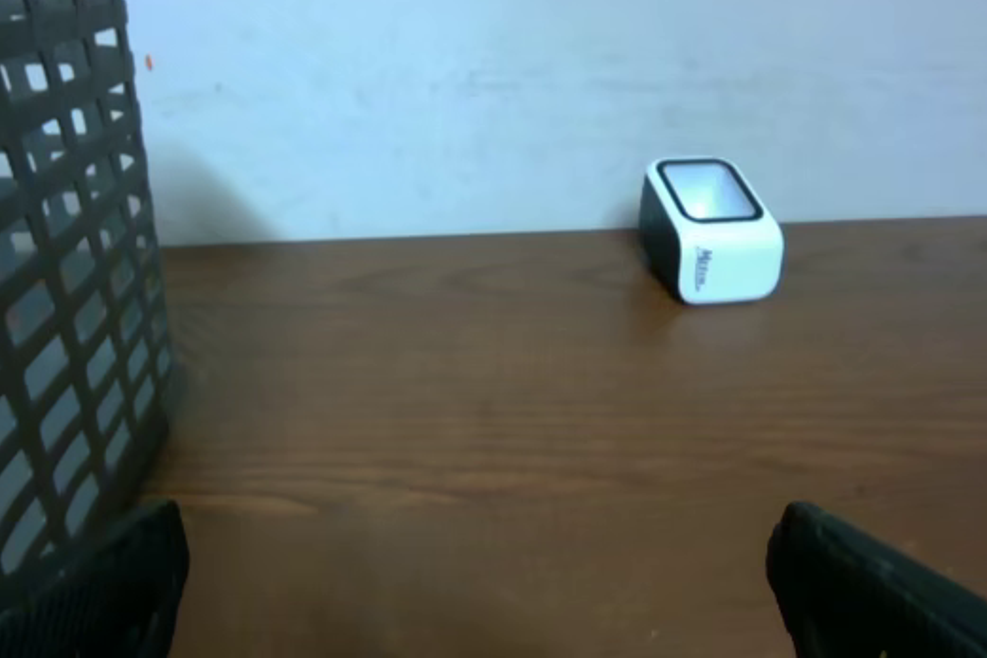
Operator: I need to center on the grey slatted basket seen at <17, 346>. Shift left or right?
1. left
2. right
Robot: 1.
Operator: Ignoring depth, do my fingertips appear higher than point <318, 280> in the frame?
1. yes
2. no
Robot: 2.
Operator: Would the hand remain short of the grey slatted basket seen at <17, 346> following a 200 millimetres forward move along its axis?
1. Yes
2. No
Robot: 2.
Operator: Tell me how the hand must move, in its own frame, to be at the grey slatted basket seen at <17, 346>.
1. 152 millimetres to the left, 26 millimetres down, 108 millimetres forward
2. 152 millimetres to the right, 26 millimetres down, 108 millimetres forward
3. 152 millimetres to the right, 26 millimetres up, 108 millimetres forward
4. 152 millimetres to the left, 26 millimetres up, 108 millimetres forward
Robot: 1.
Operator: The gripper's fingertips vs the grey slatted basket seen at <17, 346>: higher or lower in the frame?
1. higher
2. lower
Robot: 2.
